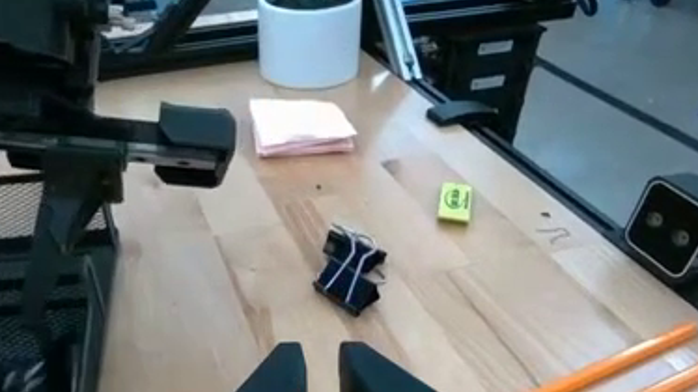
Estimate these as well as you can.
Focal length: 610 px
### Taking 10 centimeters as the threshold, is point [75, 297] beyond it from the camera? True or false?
True.

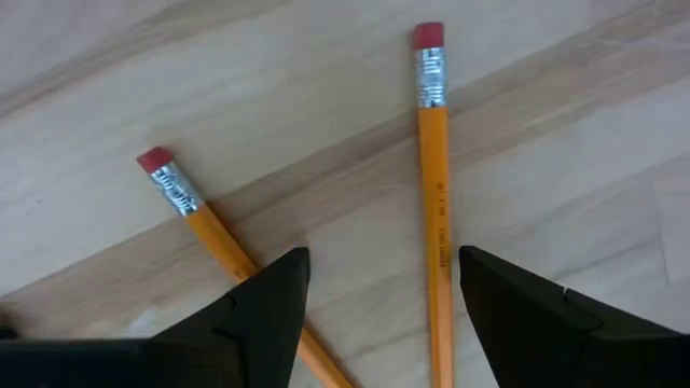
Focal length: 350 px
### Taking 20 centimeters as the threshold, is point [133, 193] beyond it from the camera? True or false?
False.

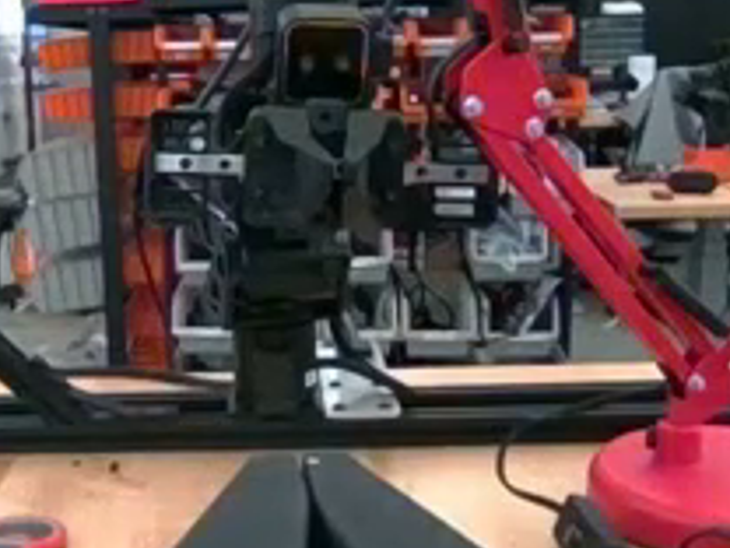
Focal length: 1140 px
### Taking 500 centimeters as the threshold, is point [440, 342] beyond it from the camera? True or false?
False.

